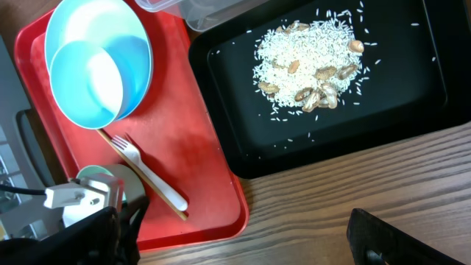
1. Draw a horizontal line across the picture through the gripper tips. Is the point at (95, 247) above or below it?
The point at (95, 247) appears below the gripper tips in the picture.
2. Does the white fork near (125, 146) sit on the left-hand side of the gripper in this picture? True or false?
true
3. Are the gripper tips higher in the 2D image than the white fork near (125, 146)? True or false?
False.
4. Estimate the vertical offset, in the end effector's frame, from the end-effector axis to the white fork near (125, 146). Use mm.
The TCP, moving up or down in the gripper's frame to center on the white fork near (125, 146), needs to go 108 millimeters down.
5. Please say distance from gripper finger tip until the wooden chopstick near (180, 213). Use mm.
The wooden chopstick near (180, 213) is located 310 millimeters from the end effector's fingertips.
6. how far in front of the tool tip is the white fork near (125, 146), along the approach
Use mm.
The forward offset of the white fork near (125, 146) from the gripper's fingertips along the gripper's axis is 261 millimeters.
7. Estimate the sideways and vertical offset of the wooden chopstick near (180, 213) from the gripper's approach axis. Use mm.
Aligning the claw with the wooden chopstick near (180, 213) in the gripper's frame takes 85 millimeters left and 204 millimeters down.
